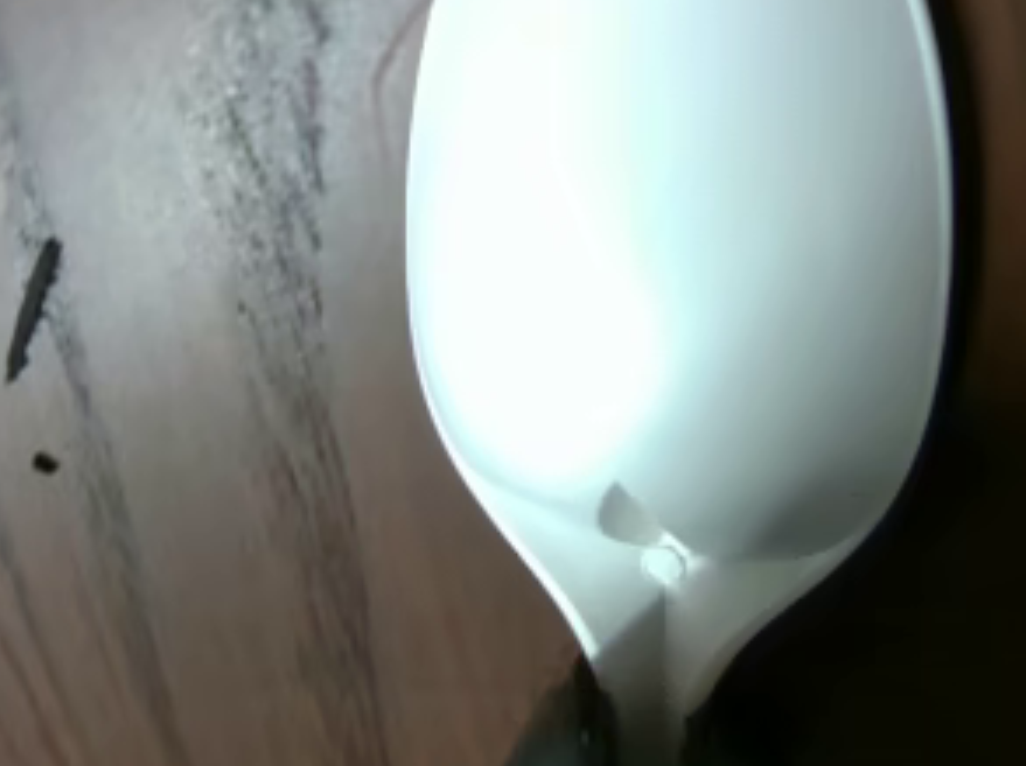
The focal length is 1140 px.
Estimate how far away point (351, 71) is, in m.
0.077
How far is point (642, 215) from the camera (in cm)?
7.4
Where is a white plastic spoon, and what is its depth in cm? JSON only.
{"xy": [681, 166], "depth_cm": 7.2}
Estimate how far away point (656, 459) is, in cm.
7.9
